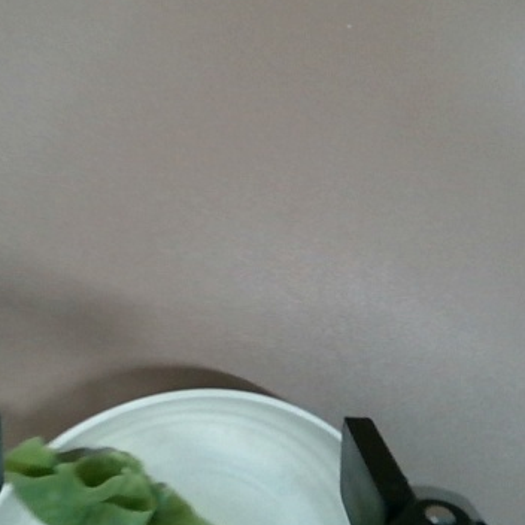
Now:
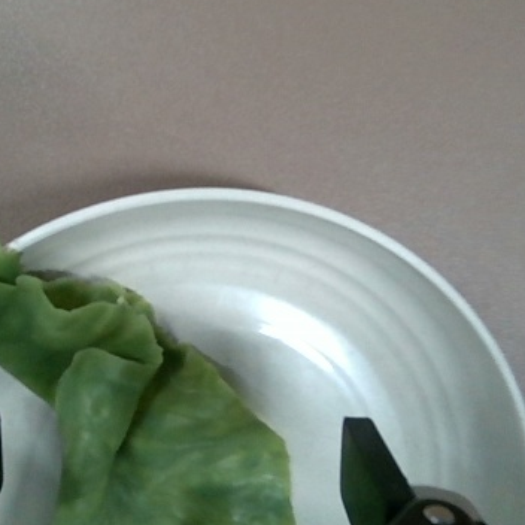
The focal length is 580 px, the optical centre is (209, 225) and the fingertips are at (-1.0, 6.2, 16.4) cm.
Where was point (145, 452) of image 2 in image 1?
out of view
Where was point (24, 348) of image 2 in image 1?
[61, 511]
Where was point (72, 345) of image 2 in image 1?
[92, 503]
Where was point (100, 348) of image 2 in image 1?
[113, 503]
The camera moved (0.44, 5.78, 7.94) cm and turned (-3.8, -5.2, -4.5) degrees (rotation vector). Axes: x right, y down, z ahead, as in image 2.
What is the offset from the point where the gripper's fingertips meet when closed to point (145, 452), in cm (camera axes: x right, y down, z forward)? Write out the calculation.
Same point in image 1: out of view, so can't triangulate
Depth by eye ≈ 16.2 cm
Right of the camera = (x - centre x) · depth / focal length = (145 - 209) · 16.2 / 580 = -1.8 cm
Down from the camera = (y - centre y) · depth / focal length = (452 - 225) · 16.2 / 580 = 6.3 cm
Offset = (right, down, depth) - fingertips = (-1.8, 6.3, 16.2) - (-1.0, 6.2, 16.4) = (-0.8, 0.1, -0.2) cm
Would the fingertips close on that exact spot? yes
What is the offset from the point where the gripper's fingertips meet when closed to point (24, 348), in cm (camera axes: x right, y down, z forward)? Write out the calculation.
Same point in image 1: (61, 511)
Lens distortion: small
Without the rotation = (61, 511) rotated by (3.8, 5.2, 4.5) degrees = (100, 450)
Disparity in y = 450 - 348 = 102 px
Pixels from centre = 450 - 225 = 225 px
Depth = (focal length · move down - pixels from centre · move ahead) / disparity = (580 · 5.78 - 225 · 7.94) / 102 = (3352.4 - 1786.5) / 102 = 1565.9 / 102 = 15.4 cm
Right of the camera = (x - centre x) · depth / focal length = (24 - 209) · 15.4 / 580 = -4.9 cm
Down from the camera = (y - centre y) · depth / focal length = (348 - 225) · 15.4 / 580 = 3.3 cm
Offset = (right, down, depth) - fingertips = (-4.9, 3.3, 15.4) - (-1.0, 6.2, 16.4) = (-3.9, -2.9, -1.0) cm
Would the fingertips close on that exact spot? no
